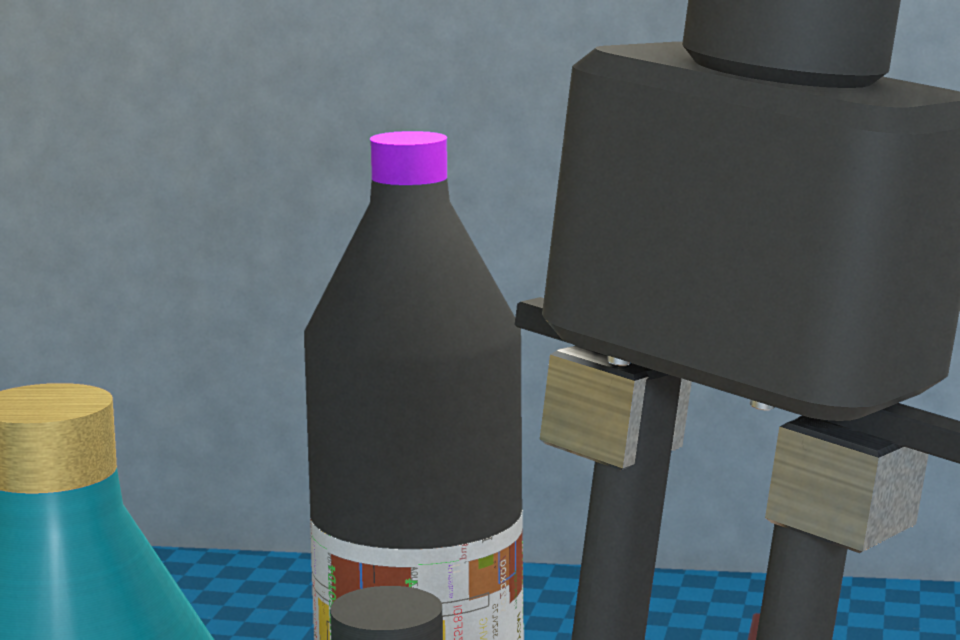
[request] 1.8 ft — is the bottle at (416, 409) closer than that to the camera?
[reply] no
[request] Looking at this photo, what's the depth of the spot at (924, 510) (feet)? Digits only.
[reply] 11.0
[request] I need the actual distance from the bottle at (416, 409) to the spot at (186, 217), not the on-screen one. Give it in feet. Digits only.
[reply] 8.9
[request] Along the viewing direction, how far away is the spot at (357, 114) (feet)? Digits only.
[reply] 10.9
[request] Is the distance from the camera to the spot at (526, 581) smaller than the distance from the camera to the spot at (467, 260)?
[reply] no
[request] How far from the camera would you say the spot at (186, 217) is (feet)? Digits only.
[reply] 11.2
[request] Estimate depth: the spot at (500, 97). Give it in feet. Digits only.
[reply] 10.8
